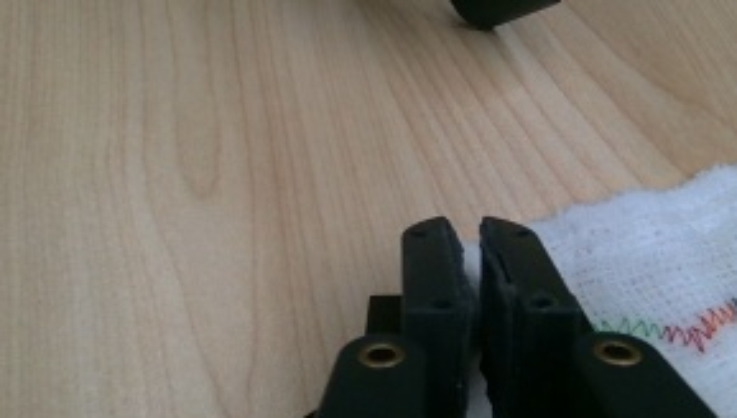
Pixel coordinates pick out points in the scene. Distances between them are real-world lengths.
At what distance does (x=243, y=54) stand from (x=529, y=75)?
73mm

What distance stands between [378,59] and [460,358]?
9.2cm

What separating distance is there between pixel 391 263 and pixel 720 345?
0.072 meters

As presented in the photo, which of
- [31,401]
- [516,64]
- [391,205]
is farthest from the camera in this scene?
[516,64]

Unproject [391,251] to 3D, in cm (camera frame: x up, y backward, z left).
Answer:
(-0.9, -11.7, -0.5)

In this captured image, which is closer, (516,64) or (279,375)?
(279,375)

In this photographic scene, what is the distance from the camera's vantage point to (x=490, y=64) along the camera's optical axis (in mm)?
145

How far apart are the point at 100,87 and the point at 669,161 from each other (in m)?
0.138

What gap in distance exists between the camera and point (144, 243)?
11.5 cm

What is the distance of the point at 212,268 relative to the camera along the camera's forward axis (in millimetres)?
113

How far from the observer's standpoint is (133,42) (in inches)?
5.60

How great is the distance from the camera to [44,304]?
0.108 m

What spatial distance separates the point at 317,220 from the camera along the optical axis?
12.0 centimetres

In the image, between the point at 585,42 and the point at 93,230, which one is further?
the point at 585,42

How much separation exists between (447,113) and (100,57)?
8.4 cm

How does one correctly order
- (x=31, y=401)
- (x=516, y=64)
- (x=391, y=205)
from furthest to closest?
(x=516, y=64), (x=391, y=205), (x=31, y=401)

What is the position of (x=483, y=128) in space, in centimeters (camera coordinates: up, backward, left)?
(2.0, -13.5, -2.8)

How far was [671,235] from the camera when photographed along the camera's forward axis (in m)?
0.122

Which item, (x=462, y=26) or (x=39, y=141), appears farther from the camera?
(x=462, y=26)

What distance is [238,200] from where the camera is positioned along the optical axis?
12.2cm

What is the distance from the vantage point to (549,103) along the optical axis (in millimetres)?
140

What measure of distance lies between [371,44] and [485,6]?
0.102 feet

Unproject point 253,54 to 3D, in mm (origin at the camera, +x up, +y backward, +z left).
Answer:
(38, -142, 28)
